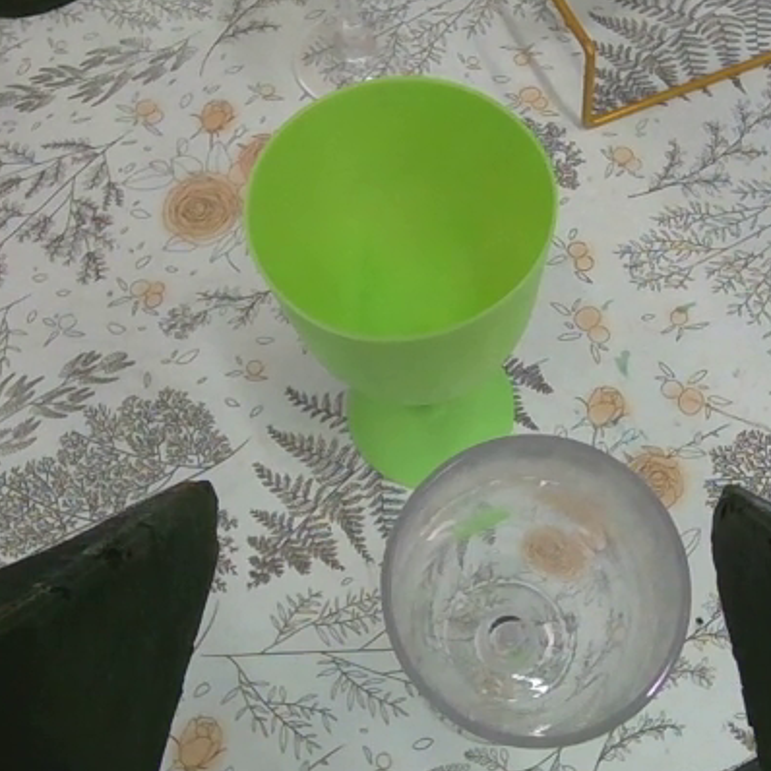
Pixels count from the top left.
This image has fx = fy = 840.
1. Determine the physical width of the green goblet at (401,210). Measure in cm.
7.9 centimetres.
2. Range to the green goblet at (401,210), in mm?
278 millimetres.
